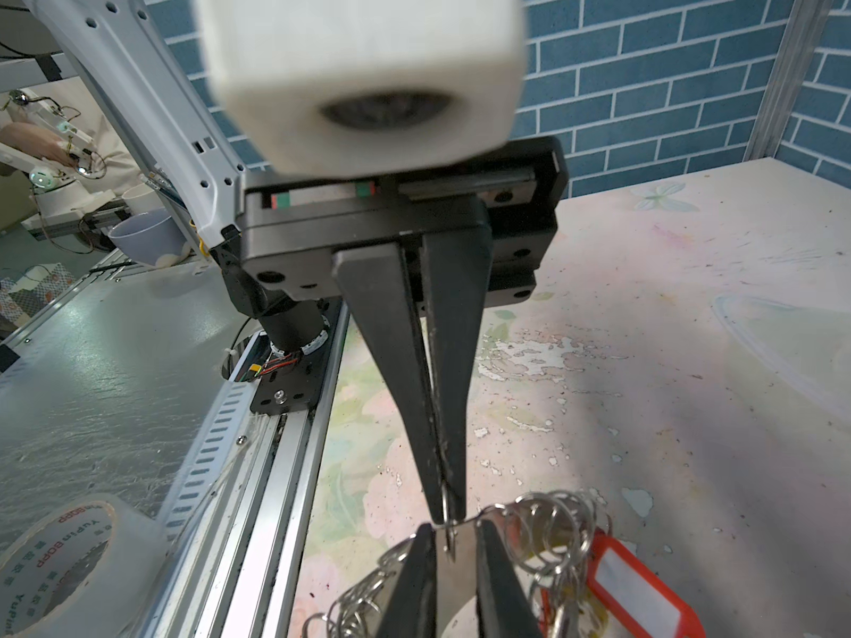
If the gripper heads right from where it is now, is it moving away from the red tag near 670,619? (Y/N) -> N
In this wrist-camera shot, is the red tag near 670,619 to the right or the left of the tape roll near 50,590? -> right
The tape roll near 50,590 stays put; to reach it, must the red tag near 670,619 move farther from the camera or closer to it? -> farther
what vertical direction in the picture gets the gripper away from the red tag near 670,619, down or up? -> up
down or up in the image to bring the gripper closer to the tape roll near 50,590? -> down
